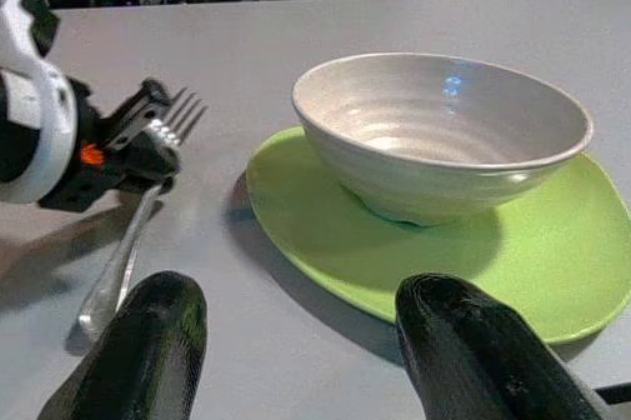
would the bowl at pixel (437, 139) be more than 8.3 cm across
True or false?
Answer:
True
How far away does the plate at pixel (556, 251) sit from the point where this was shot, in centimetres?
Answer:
26.8 cm
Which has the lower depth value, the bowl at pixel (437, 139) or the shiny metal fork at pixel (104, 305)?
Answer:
The shiny metal fork
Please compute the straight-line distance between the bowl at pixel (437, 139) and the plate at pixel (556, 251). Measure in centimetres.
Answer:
10.5 cm
